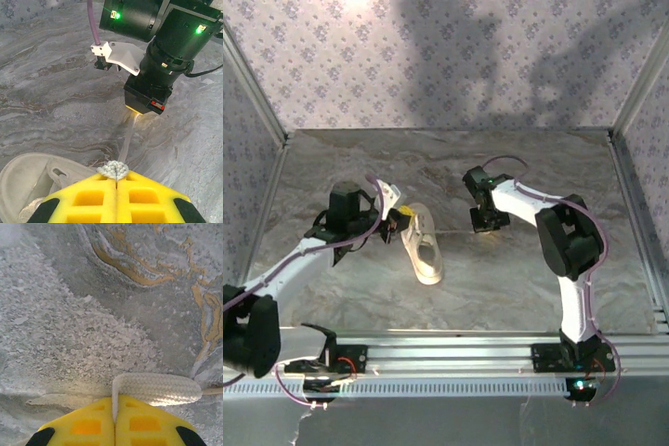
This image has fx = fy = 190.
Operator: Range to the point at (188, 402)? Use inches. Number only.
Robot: 3.7
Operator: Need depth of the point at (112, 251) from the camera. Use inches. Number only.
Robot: 3.0
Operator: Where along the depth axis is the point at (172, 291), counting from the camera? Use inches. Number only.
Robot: 3.2
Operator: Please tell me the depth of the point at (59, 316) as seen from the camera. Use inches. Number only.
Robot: 3.2
